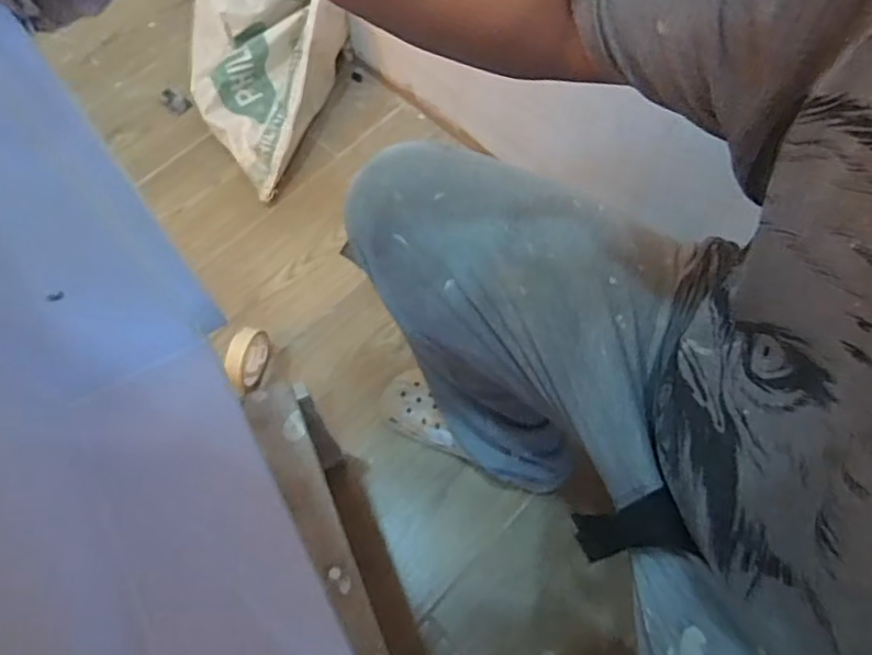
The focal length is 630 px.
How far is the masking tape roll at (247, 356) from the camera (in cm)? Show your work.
Endpoints: (261, 329), (239, 394)
Real size ≈ 9.8 cm
Size in pixels = √((261 - 239)² + (394 - 329)²) = 69 px
Depth = focal length · real size / size in pixels = 630 · 9.8 / 69 = 89.5 cm
